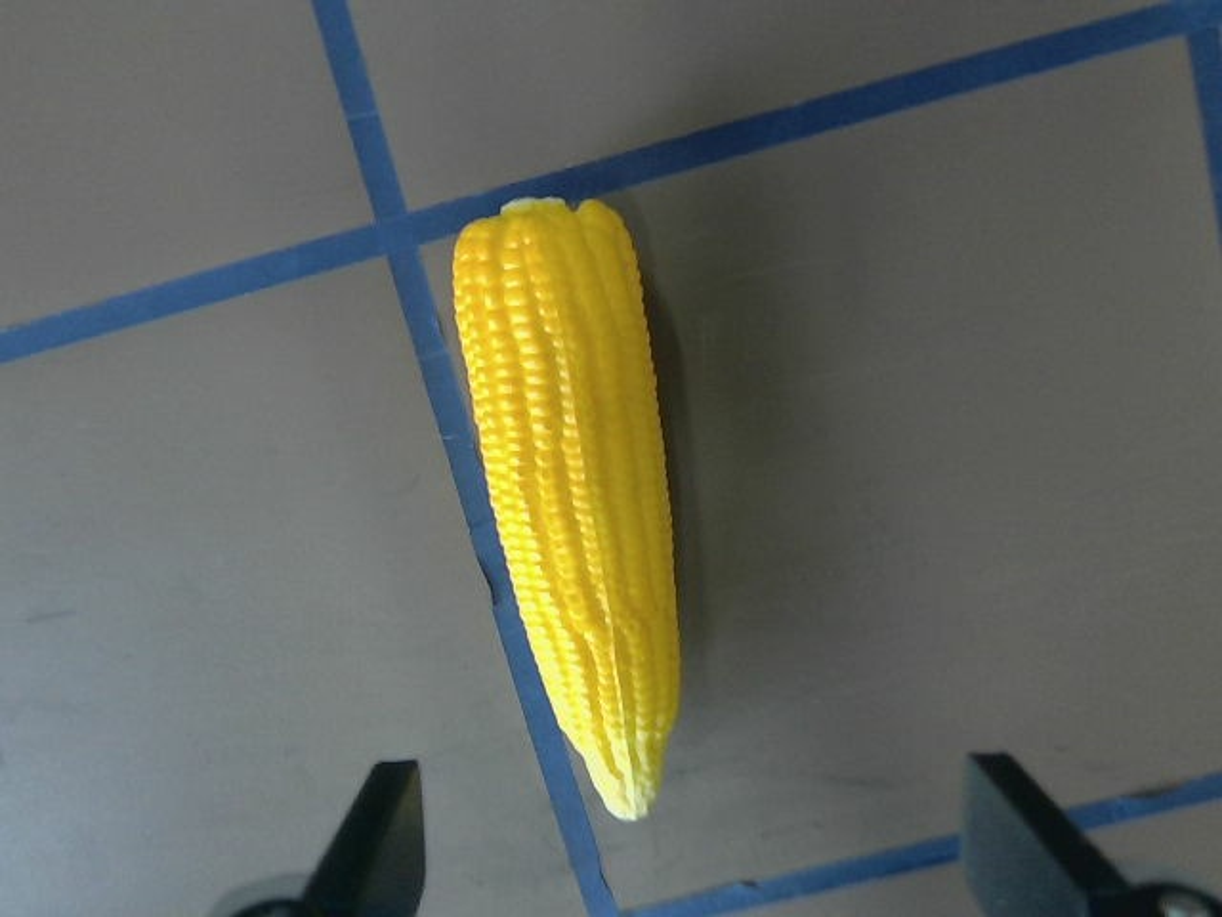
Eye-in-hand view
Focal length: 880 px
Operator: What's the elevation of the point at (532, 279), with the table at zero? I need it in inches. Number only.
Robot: 1.8
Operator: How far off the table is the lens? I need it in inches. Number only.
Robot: 10.6
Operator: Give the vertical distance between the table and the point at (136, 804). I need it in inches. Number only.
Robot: 0.0
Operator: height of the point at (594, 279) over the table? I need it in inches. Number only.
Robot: 1.6
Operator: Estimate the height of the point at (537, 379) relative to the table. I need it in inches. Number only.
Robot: 1.7
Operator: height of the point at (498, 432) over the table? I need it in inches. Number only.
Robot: 1.5
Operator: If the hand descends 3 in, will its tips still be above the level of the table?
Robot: Yes.
